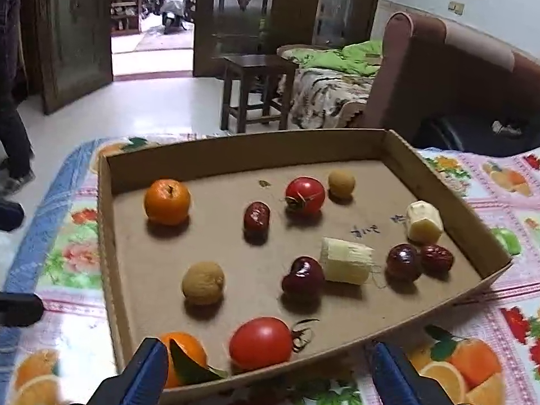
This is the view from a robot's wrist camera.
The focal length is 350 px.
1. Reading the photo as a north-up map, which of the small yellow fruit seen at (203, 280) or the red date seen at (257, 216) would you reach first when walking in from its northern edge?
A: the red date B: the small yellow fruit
A: the red date
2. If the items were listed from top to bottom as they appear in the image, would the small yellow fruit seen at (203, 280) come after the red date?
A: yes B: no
A: yes
